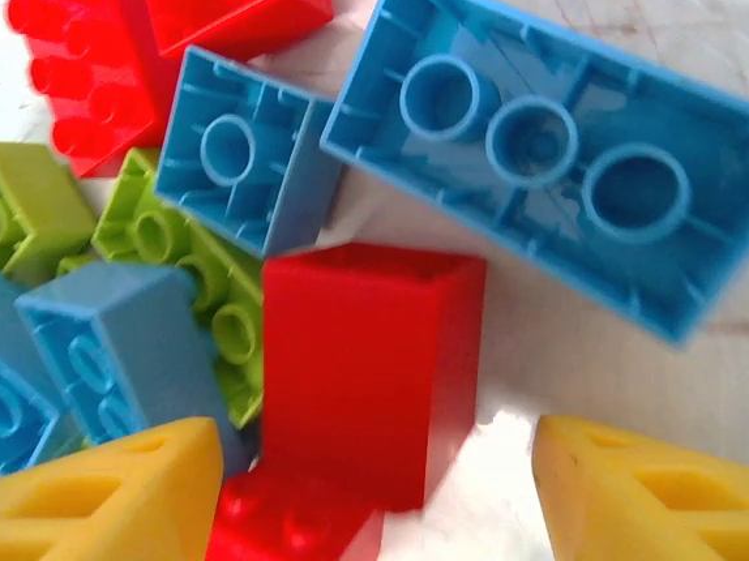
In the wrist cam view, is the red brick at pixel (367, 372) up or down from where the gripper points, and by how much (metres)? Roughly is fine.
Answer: up: 0.02
